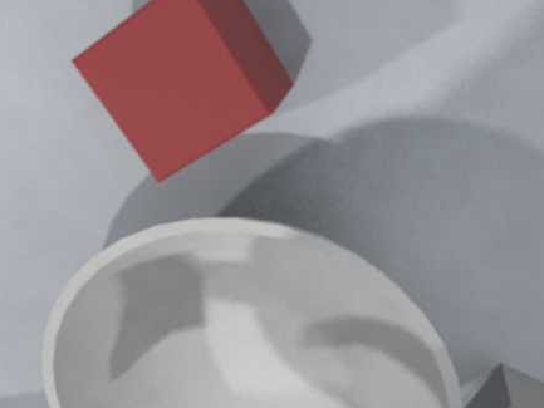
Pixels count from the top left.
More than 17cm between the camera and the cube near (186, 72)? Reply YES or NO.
NO
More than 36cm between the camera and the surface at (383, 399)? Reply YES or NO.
NO
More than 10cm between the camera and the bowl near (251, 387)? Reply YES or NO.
YES
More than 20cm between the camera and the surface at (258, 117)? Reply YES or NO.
NO
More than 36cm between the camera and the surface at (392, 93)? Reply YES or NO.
NO
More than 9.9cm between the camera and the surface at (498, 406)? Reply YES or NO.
YES
